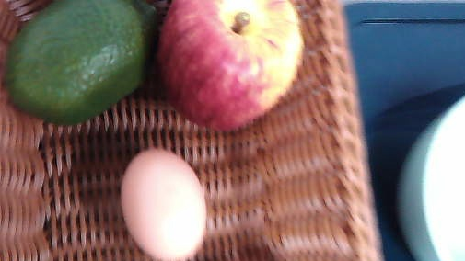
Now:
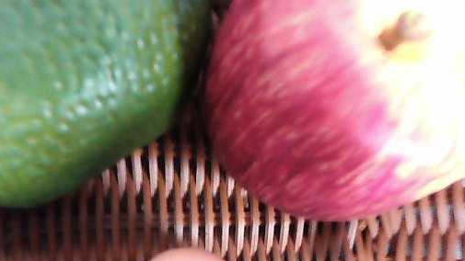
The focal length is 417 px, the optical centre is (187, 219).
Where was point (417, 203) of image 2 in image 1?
[280, 122]
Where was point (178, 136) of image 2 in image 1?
[147, 96]
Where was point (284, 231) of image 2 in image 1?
[212, 150]
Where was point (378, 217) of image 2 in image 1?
[264, 137]
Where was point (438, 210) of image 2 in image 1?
[289, 124]
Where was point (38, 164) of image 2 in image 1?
[79, 90]
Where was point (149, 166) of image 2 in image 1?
[131, 114]
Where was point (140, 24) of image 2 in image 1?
[123, 24]
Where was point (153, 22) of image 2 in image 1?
[129, 23]
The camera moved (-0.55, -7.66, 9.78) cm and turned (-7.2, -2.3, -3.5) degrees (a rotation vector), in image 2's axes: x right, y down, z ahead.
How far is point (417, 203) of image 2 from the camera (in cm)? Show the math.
Same point in image 1: (280, 122)
Lens distortion: small
With the camera's turn undone = (280, 122) rotated by (7.2, 2.3, 3.5) degrees = (309, 70)
Shift in y = 70 - 203 = -133 px
Pixels from centre = 70 - 219 = -149 px
Depth = (focal length * move down - pixels from centre * move ahead) / shift = (417 * (-7.66) - (-149) * 9.78) / (-133) = (-3194.22 - (-1457.22)) / (-133) = -1737 / (-133) = 13.1 cm
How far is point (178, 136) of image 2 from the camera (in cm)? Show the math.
Same point in image 1: (147, 96)
Lens distortion: small
With the camera's turn undone = (147, 96) rotated by (7.2, 2.3, 3.5) degrees = (172, 35)
Shift in y = 35 - 136 = -101 px
Pixels from centre = 35 - 219 = -184 px
Depth = (focal length * move down - pixels from centre * move ahead) / shift = (417 * (-7.66) - (-184) * 9.78) / (-101) = (-3194.22 - (-1799.52)) / (-101) = -1394.7 / (-101) = 13.8 cm
